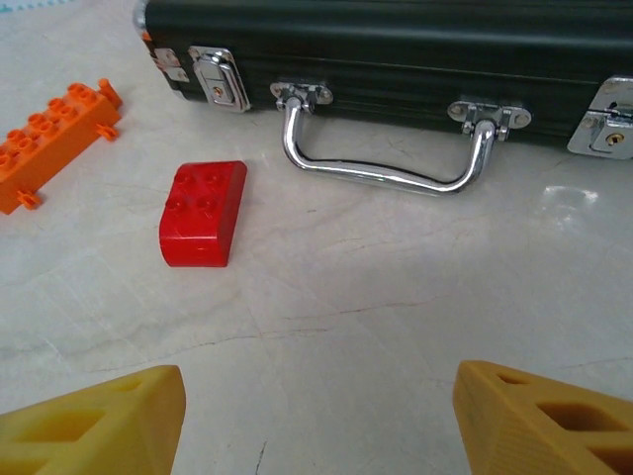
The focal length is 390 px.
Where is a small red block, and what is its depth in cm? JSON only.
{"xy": [203, 212], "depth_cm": 18.8}
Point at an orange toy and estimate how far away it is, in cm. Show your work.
Location: (52, 139)
Edges: (28, 116), (68, 163)
Apparent size = √((68 − 28)² + (163 − 116)²) = 62 px
True size ≈ 4.0 cm
Distance = focal length × true size ÷ apparent size = 390 × 4.0 ÷ 62 = 25.2 cm
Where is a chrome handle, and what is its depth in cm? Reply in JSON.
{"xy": [385, 168], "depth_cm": 19.4}
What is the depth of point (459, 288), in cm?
16.9
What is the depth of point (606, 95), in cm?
15.3
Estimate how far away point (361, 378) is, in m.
0.157
